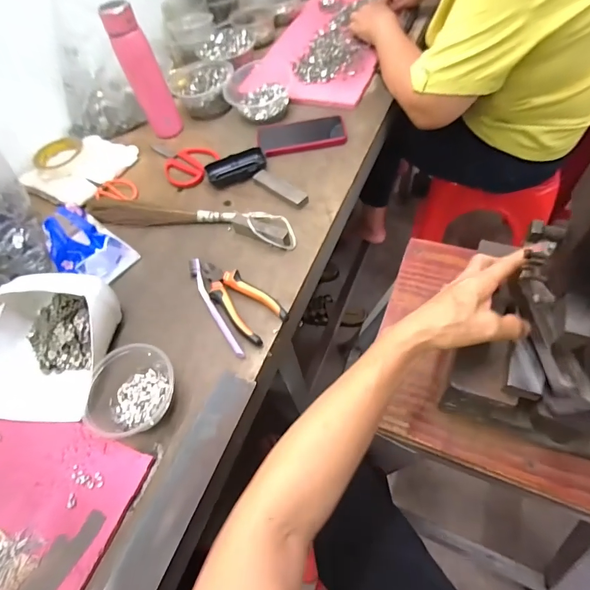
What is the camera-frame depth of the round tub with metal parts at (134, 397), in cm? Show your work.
Edges: (129, 344), (129, 436)
Actual span parallel to the image plane ≈ 11.2 cm
Span in pixels = 436 − 344 = 92 px
Focal length ≈ 370 px
Distance = focal length × actual span / span in pixels = 370 × 11.2 / 92 = 45.0 cm
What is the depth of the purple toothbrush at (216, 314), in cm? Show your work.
Edges: (191, 259), (239, 358)
Actual span parallel to the image plane ≈ 15.4 cm
Span in pixels = √((239 − 191)² + (358 − 259)²) = 110 px
Distance = focal length × actual span / span in pixels = 370 × 15.4 / 110 = 51.8 cm
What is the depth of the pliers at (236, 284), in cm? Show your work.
Edges: (202, 263), (261, 346)
Actual span parallel to the image plane ≈ 14.2 cm
Span in pixels = √((261 − 202)² + (346 − 263)²) = 102 px
Distance = focal length × actual span / span in pixels = 370 × 14.2 / 102 = 51.5 cm
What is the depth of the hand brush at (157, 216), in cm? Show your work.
Edges: (88, 204), (294, 234)
Actual span parallel to the image plane ≈ 34.1 cm
Span in pixels = √((294 − 88)² + (234 − 204)²) = 208 px
Distance = focal length × actual span / span in pixels = 370 × 34.1 / 208 = 60.7 cm
